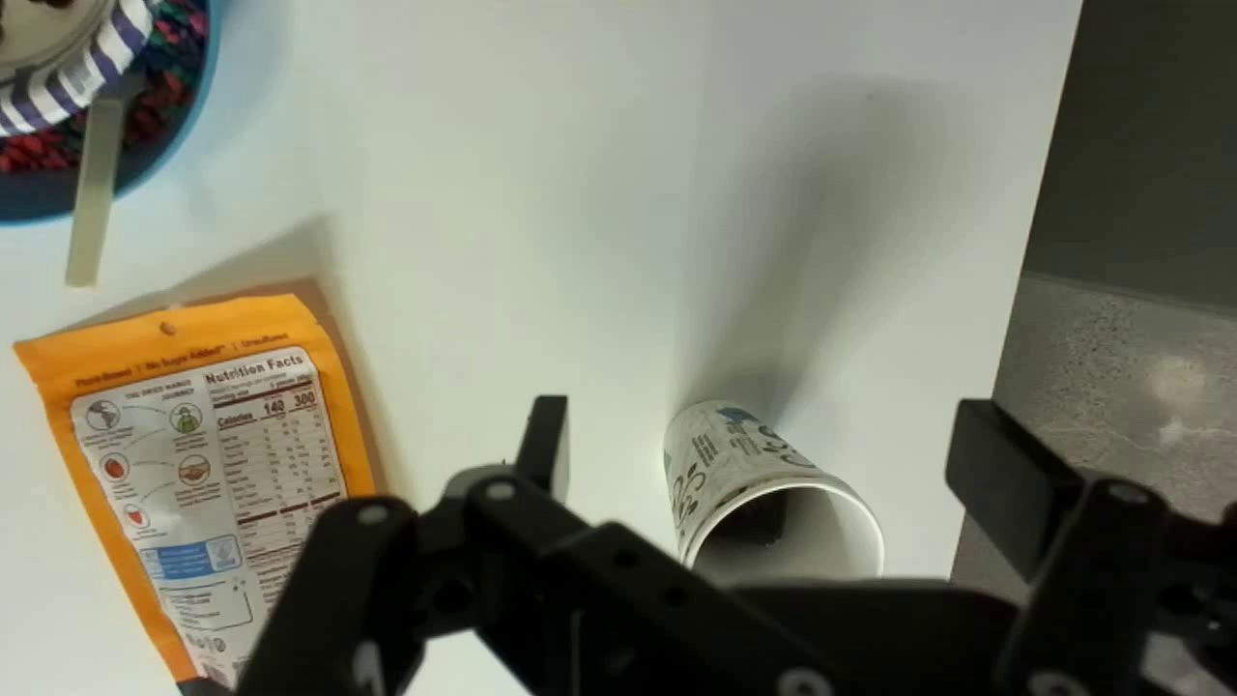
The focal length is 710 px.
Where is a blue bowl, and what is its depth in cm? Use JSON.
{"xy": [36, 191], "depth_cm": 28.4}
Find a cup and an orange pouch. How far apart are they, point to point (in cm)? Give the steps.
Cup: at (775, 523), depth ≈ 36.8 cm
Orange pouch: at (195, 392), depth ≈ 35.5 cm
Offset in the image plane ≈ 30.1 cm
Depth offset = 36.8 − 35.5 = 1.3 cm
Total distance = √(offset in the image plane² + depth offset²) = √(30.1² + 1.3²) = 30.1 cm
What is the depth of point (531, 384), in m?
0.389
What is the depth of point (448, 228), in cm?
35.8
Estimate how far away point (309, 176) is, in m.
0.341
